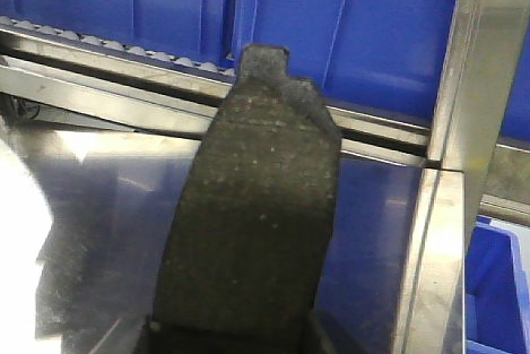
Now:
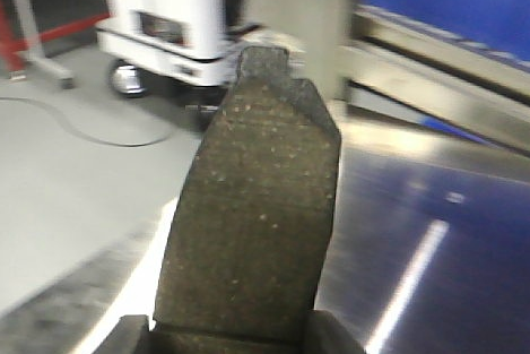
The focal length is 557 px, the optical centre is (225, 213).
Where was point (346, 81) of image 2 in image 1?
[3, 96]
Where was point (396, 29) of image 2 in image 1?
[33, 40]
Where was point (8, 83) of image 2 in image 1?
out of view
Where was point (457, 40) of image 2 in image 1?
[100, 40]
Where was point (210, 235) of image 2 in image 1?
moved
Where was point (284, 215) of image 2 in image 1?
moved
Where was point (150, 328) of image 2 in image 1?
on the gripper
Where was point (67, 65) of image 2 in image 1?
out of view
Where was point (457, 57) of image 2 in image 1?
[92, 56]
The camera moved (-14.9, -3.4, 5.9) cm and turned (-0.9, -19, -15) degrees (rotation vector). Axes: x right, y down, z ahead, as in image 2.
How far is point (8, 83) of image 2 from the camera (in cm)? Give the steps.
In image 1: out of view, so can't triangulate
Estimated depth ≈ 283.2 cm
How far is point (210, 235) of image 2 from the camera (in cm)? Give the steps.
In image 1: it moved, so can't triangulate
Estimated depth ≈ 11.7 cm
